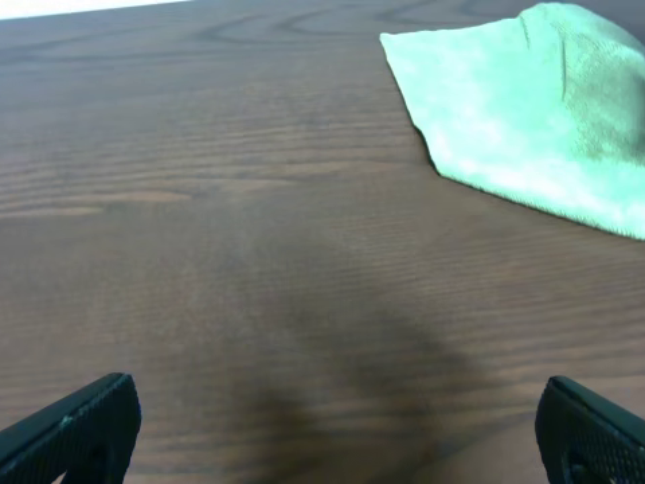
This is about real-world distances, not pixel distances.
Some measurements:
Q1. What's the distance between point column 597, row 135 and point column 85, row 73?
A1. Roughly 45.7 cm.

Q2. From where the camera is, is point column 512, row 383 the more distant one compared to point column 85, row 73? True or false?
A2. false

Q3. Answer this for the image: point column 368, row 78 closer to the camera than point column 597, row 135? True or false?
A3. false

Q4. camera to point column 437, row 451 distance pls
A4. I'd say 19.5 cm.

Q5. How far is it from point column 12, row 19 over to point column 368, row 78?
A5. approx 43.3 cm

Q6. What is the distance between the camera and point column 372, row 145?
A6. It's 33.5 cm away.

Q7. Can you tell how far point column 12, row 19 is from the camera?
A7. Approximately 51.2 cm.

